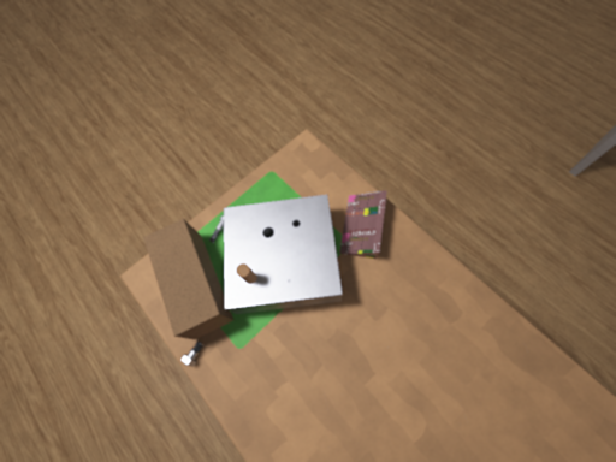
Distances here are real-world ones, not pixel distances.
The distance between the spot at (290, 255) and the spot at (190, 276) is 18.2 centimeters.
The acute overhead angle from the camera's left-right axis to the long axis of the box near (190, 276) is 64°.
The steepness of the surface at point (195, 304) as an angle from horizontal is 0°.
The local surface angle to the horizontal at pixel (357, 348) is 0°.
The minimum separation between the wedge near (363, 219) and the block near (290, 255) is 0.9 centimeters.
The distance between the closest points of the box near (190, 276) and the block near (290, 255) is 0.9 centimeters.
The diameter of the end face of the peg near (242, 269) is 2.4 centimeters.
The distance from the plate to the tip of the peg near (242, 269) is 5.6 centimeters.
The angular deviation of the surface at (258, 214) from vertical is 90°.
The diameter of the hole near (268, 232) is 2.3 centimeters.
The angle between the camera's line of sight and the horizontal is 68°.
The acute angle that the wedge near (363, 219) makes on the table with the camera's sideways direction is 79°.
